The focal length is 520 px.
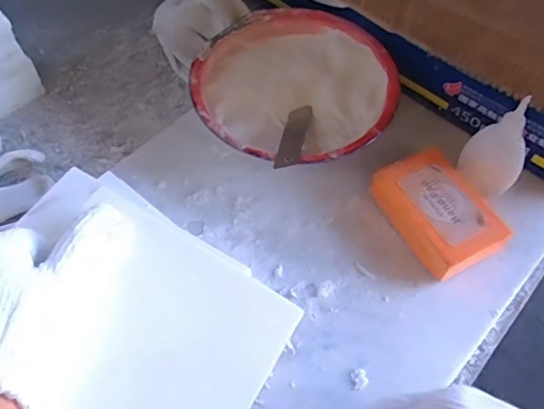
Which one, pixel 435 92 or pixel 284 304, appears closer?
pixel 284 304

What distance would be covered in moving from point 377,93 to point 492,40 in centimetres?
9.6

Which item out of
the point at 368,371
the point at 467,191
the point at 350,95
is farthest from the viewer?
the point at 350,95

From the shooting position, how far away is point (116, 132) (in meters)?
0.469

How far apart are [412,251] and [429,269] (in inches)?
0.76

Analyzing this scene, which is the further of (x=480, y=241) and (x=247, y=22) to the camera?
(x=247, y=22)

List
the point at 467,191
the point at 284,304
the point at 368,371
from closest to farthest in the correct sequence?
the point at 284,304 < the point at 368,371 < the point at 467,191

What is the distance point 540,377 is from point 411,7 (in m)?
1.014

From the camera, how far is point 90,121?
18.69 inches

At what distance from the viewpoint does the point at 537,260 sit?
410 mm

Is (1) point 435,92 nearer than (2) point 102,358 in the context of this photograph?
No

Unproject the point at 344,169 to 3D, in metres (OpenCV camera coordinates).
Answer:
(0.062, -0.030, 0.441)

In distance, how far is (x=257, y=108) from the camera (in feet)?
1.419

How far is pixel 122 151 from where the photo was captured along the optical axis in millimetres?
454

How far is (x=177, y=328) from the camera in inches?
11.63

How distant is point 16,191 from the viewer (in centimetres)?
42.3

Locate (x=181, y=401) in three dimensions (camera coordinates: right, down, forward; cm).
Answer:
(-5.0, 10.9, 28.6)

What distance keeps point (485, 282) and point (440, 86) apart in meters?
0.170

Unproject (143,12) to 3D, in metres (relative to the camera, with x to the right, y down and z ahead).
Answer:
(-0.138, -0.206, 0.554)

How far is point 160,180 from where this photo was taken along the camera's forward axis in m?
0.428

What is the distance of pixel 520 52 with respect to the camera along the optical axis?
1.190ft

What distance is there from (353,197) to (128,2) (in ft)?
1.110

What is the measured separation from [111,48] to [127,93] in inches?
2.67
